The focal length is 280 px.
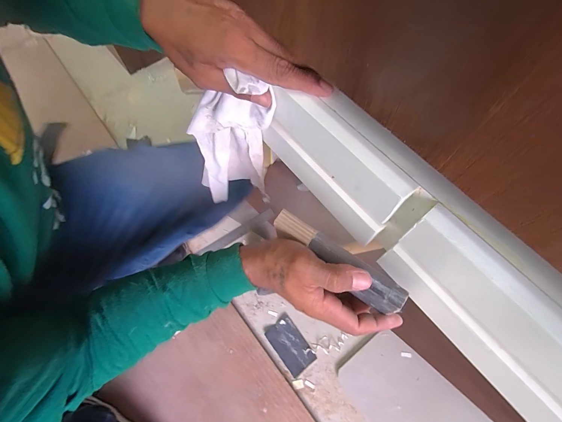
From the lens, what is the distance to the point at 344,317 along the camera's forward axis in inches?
11.00

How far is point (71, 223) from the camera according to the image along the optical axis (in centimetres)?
40.9

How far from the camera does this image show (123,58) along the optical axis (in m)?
0.989

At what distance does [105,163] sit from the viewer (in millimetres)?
452

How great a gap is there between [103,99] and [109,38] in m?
0.921

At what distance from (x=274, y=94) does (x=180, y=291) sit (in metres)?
0.233

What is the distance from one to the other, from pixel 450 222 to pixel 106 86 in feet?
3.990

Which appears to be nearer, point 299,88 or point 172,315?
point 299,88

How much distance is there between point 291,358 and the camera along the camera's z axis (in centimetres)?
62.8

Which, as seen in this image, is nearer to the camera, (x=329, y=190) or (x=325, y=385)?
(x=329, y=190)

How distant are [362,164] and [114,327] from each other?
0.300 metres

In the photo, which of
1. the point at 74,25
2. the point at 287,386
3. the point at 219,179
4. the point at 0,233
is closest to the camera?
the point at 0,233

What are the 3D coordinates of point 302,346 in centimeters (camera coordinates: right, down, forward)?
(5.0, 30.9, 63.7)

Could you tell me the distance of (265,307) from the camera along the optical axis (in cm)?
68.0

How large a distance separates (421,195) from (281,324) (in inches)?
20.52

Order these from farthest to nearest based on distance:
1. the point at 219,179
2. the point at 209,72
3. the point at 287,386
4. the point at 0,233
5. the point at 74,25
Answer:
the point at 287,386, the point at 219,179, the point at 74,25, the point at 209,72, the point at 0,233

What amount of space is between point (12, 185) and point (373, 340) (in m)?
0.667

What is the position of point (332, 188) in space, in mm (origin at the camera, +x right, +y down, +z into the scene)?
(58, -25, 314)

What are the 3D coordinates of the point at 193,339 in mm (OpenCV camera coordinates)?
(-198, 290, 631)

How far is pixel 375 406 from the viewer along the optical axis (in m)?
0.586

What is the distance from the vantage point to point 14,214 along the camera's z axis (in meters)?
0.219

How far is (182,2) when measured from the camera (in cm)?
24.7

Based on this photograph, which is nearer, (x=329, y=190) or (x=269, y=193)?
(x=329, y=190)
